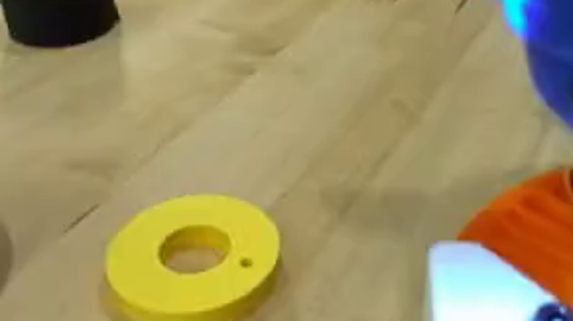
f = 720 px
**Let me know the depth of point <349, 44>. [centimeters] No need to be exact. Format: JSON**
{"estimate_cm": 60}

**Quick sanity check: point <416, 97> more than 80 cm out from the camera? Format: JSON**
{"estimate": false}

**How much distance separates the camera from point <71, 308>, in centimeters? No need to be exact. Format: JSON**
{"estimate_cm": 38}

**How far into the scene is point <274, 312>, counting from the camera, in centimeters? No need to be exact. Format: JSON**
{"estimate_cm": 37}

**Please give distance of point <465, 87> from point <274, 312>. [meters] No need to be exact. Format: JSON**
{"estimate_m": 0.26}

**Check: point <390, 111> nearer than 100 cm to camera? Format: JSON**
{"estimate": true}

